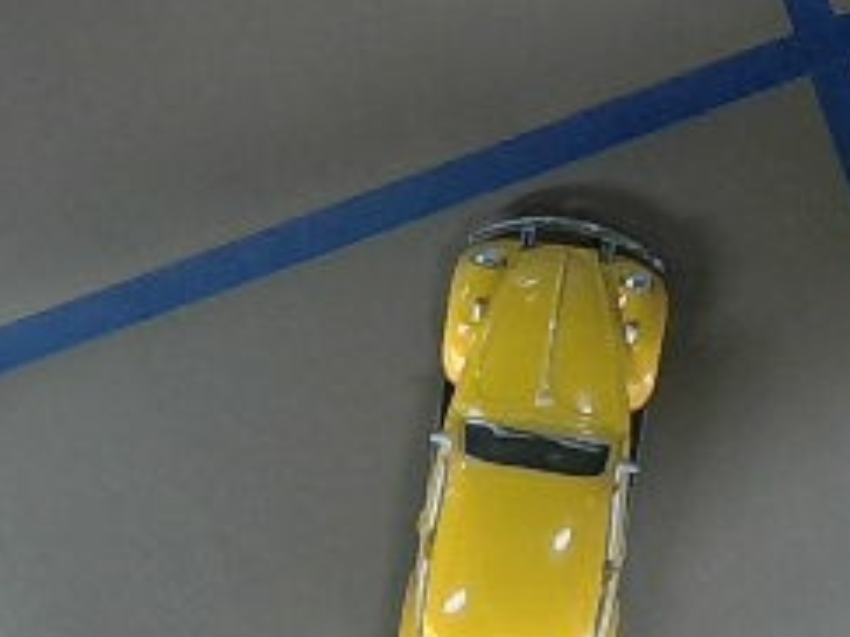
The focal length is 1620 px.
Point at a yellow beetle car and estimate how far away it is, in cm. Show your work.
Location: (554, 327)
Edge pixels: (430, 478), (624, 508)
Apparent size = √((624 - 430)² + (508 - 478)²) = 196 px
Physical size ≈ 4.1 cm
Depth = focal length × physical size / apparent size = 1620 × 4.1 / 196 = 33.9 cm
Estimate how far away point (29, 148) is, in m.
0.349
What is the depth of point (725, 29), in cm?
34.9
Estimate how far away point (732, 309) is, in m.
0.354
